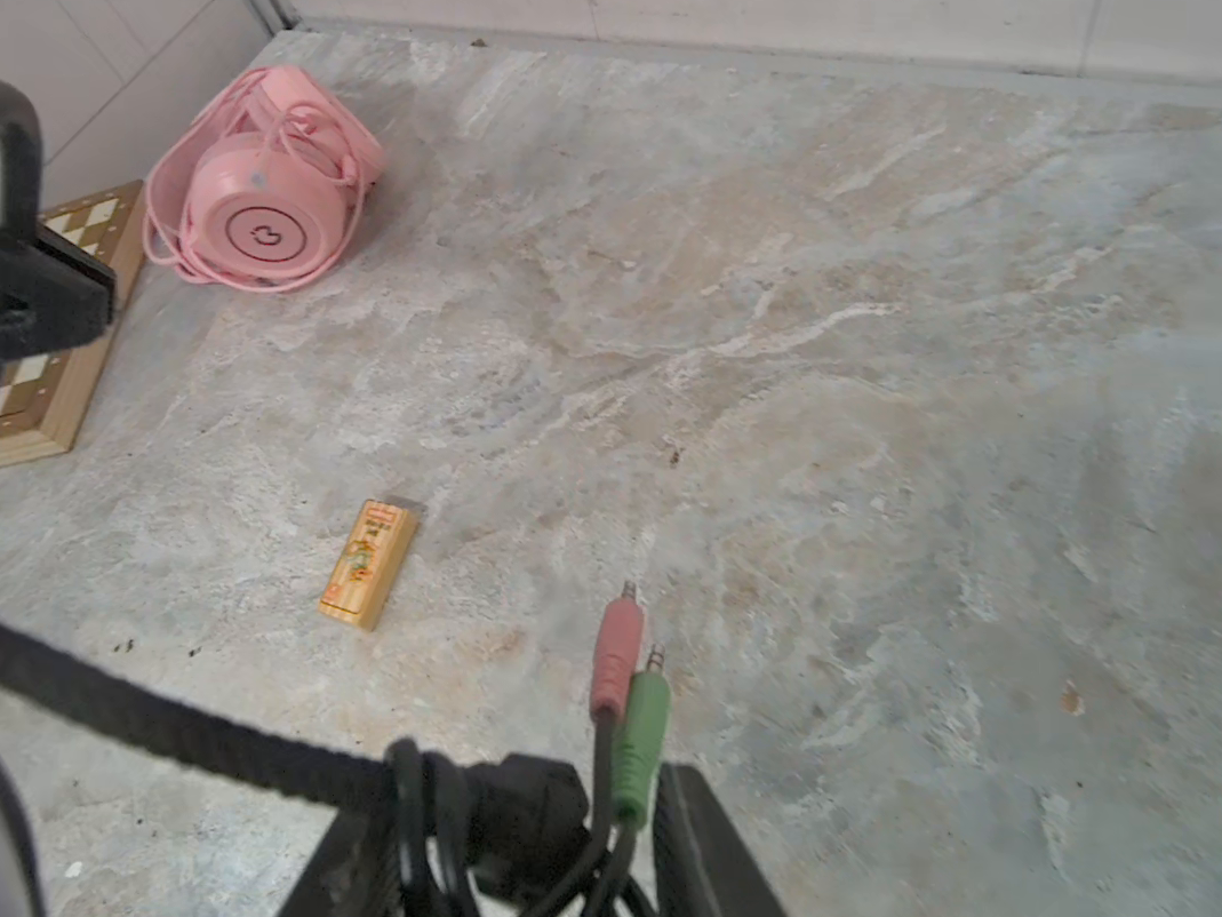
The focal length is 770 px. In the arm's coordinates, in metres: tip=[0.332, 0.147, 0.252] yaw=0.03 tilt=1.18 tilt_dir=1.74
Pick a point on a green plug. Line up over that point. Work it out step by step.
Green plug: pixel (646, 728)
Where the gripper would land: (537, 831)
Offset right in the image ~ 0.013 m
Offset up in the image ~ 0.014 m
Image right, in the arm's axes = (cos(yaw), sin(yaw)) = (cos(0.03), sin(0.03)) = (1.000, 0.030)
Image up, in the arm's axes = (-sin(yaw), cos(yaw)) = (-0.030, 1.000)
Move = offset right * image right + offset up * image up = 0.013 * (1.000, 0.030) + 0.014 * (-0.030, 1.000) = (0.013, 0.014) m
New position = tip + move = (0.332, 0.147) + (0.013, 0.014) = (0.345, 0.161) m
Length of the move = sqrt(0.013**2 + 0.014**2) = 0.019 m
Lined up to begin with (within 0.02 m)? 0.019 < 0.02, so yes
